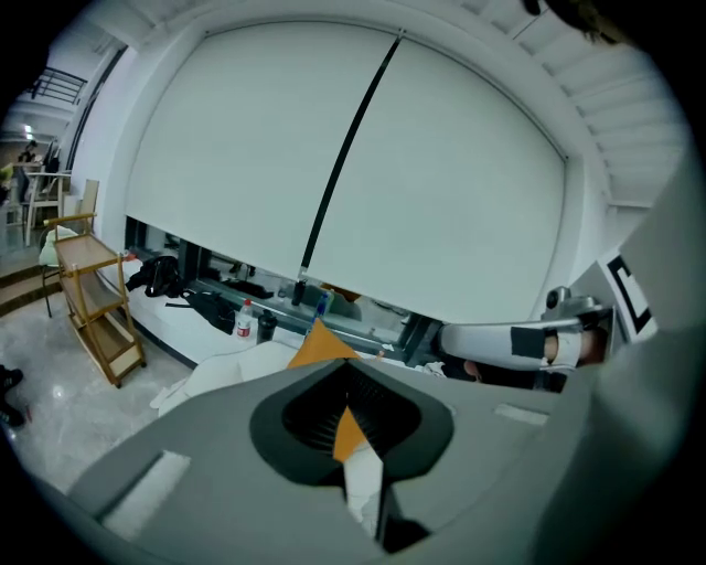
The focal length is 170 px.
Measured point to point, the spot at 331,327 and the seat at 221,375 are 0.783 m apart.
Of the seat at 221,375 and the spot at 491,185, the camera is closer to the seat at 221,375.
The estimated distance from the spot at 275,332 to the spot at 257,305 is 0.272 m.
